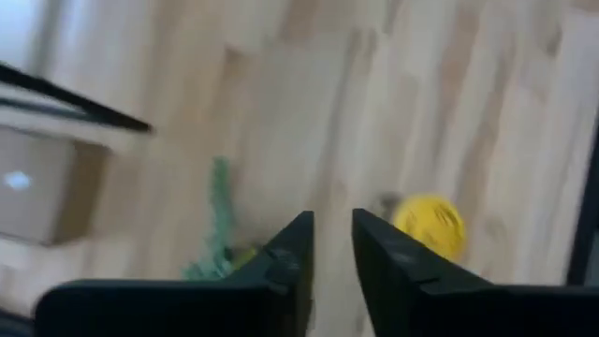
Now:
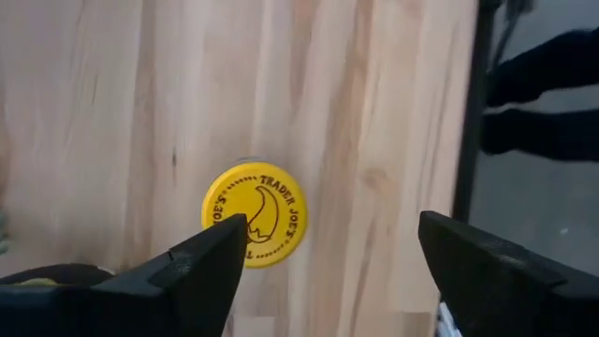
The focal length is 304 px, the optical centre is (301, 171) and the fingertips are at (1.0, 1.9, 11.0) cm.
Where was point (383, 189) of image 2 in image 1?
[500, 237]
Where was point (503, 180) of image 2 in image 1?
out of view
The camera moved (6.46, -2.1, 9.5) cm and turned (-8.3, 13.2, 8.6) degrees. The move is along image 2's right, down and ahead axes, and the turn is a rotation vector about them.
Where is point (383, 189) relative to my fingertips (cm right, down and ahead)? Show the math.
In image 1: (500, 237)
Lens distortion: small, but there's too little parallax to triangulate reliably
Estimated depth ≈ 27.1 cm
Right of the camera = (x - centre x) · depth / focal length = (383 - 301) · 27.1 / 304 = 7.3 cm
Down from the camera = (y - centre y) · depth / focal length = (189 - 171) · 27.1 / 304 = 1.6 cm
Offset = (right, down, depth) - fingertips = (7.3, 1.6, 27.1) - (1.0, 1.9, 11.0) = (6.3, -0.3, 16.1) cm
Between the fingers? no
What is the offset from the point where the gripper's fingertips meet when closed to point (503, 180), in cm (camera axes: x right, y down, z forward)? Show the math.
In image 1: out of view, so can't triangulate
Estimated depth ≈ 29.4 cm
Right of the camera ≈ 19.7 cm
Down from the camera ≈ 0.9 cm
Offset = (right, down, depth) - fingertips = (19.7, 0.9, 29.4) - (1.0, 1.9, 11.0) = (18.7, -1.0, 18.4) cm
Between the fingers? no
